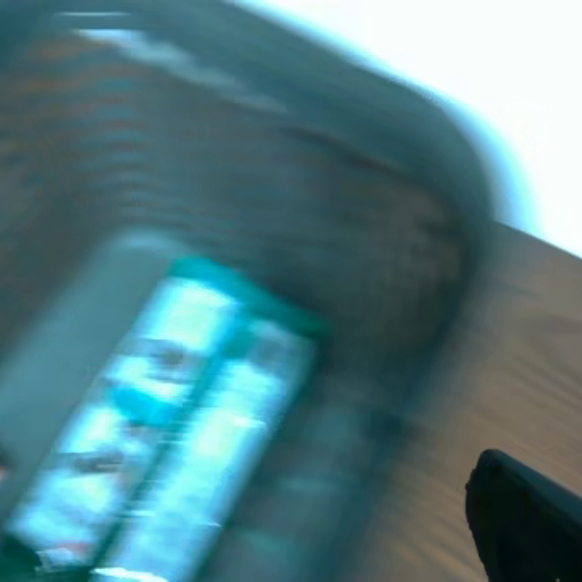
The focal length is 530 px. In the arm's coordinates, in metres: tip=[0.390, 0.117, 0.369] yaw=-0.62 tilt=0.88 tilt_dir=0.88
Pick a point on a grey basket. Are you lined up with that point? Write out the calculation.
Grey basket: pixel (28, 139)
Spot straight below the gripper: (201, 514)
Error right in the picture ≈ -0.123 m
Error up in the picture ≈ 0.223 m
Picture right, in the arm's axes = (cos(yaw), sin(yaw)) = (cos(-0.62), sin(-0.62)) = (0.814, -0.581)
Picture up, in the arm's axes = (-sin(yaw), cos(yaw)) = (0.581, 0.814)
Move = error right × picture right + error up × picture up = -0.123 × (0.814, -0.581) + 0.223 × (0.581, 0.814) = (0.029, 0.253) m
New position = tip + move = (0.390, 0.117) + (0.029, 0.253) = (0.419, 0.370) m
Distance to move = √(0.029² + 0.253²) = 0.255 m
Lined up (within 0.02 m)? 0.255 ≥ 0.02, so no
